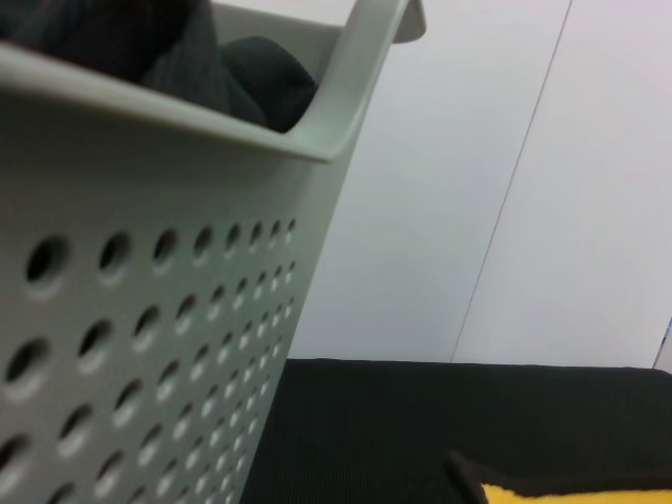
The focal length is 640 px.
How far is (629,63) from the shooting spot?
623 millimetres

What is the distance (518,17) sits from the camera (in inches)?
20.92

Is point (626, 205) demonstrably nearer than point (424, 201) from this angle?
No

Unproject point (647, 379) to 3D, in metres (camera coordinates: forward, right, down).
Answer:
(0.813, 0.401, 0.157)

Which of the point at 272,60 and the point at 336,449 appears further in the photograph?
the point at 336,449

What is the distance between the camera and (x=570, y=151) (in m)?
0.623

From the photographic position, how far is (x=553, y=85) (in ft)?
1.899

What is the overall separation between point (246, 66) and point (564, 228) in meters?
0.577

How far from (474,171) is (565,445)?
26.0cm

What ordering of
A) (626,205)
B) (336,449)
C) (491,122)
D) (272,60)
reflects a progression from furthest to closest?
(626,205)
(491,122)
(336,449)
(272,60)

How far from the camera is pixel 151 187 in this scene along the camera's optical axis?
0.106 m

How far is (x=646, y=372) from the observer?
83.5 centimetres

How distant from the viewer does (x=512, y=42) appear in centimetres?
53.8

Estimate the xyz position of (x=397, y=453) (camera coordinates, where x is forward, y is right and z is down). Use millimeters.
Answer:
(491, 52, 151)

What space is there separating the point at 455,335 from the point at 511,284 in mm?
80

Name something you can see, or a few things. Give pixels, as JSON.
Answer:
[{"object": "storage box", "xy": [138, 348]}]

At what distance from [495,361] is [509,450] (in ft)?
0.555

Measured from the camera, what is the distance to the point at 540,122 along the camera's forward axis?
0.587 metres
